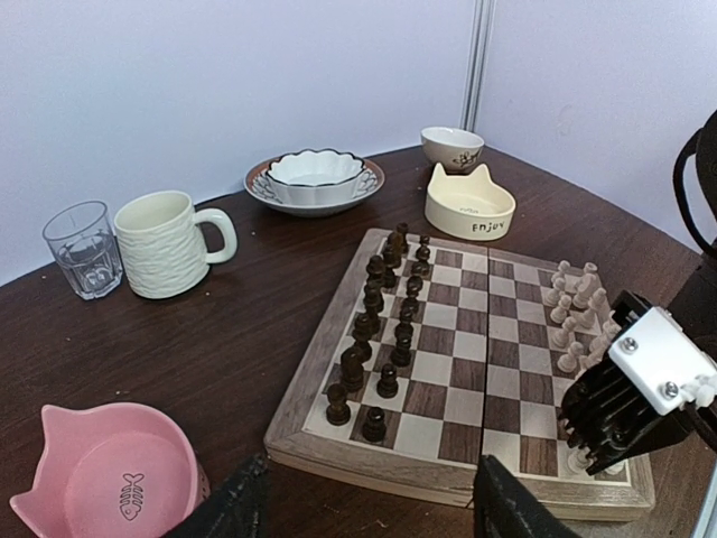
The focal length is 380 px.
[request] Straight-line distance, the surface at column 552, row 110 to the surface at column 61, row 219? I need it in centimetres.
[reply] 90.9 centimetres
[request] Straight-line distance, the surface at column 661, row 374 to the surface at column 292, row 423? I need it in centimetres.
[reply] 22.0 centimetres
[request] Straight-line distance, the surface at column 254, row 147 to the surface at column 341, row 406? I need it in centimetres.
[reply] 48.6 centimetres
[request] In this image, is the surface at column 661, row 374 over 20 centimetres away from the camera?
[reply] No
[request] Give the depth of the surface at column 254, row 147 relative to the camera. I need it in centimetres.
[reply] 57.7 centimetres
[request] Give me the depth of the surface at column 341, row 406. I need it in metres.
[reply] 0.235 metres
